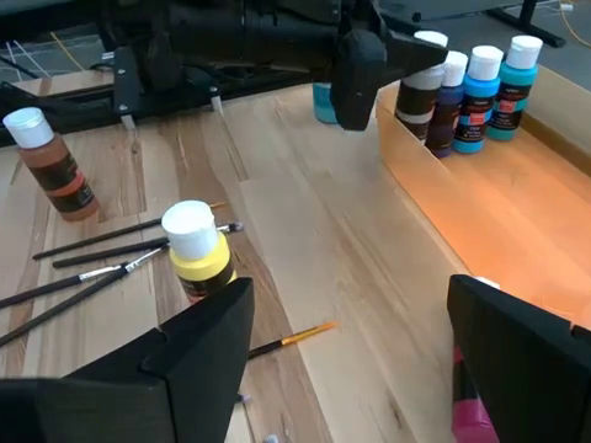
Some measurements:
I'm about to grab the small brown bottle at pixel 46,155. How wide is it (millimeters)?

around 33 millimeters

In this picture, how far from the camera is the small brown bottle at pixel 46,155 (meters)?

around 0.320 meters

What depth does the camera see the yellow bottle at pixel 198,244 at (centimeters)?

around 21.8 centimeters

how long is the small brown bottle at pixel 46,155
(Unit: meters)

around 0.101 meters

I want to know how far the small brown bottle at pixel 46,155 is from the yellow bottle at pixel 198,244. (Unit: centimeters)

around 19.8 centimeters

